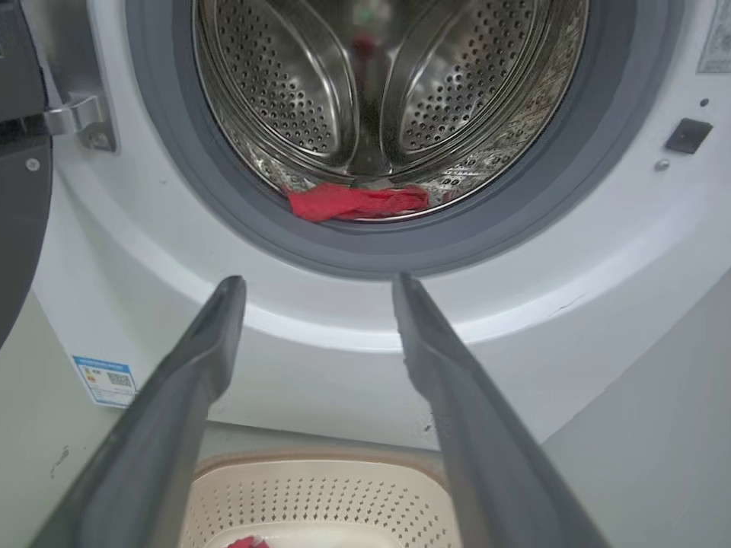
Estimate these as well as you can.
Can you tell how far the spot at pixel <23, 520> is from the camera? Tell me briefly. Roughly 39.2 cm from the viewpoint.
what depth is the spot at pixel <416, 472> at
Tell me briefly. Estimated at 39.2 cm.
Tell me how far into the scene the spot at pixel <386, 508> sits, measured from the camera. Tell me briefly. Approximately 43.7 cm.
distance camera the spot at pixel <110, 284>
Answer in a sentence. It's 32.8 cm away.
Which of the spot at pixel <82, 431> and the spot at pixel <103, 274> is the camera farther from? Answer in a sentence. The spot at pixel <82, 431>, it's more distant.
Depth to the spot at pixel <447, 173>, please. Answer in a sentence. The depth is 63.6 cm.
